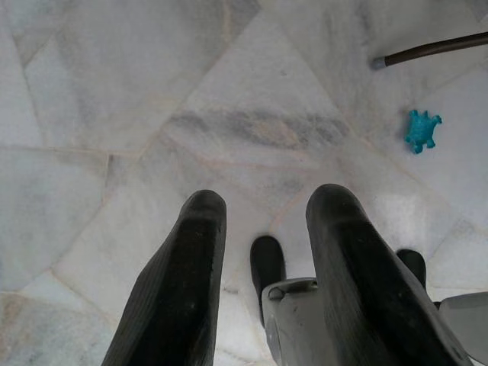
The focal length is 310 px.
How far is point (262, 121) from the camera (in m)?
0.67
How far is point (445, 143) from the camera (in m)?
0.66
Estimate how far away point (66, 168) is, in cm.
66.3
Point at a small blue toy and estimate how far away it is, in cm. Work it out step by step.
Position in the image: (422, 130)
Endpoints: (419, 153), (426, 110)
Size in pixels = sqrt((426 - 419)**2 + (153 - 110)**2) = 44 px
Real size ~ 9.3 cm
Depth = focal length * real size / size in pixels = 310 * 9.3 / 44 = 65.5 cm
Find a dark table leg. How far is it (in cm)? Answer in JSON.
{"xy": [435, 50], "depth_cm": 58.0}
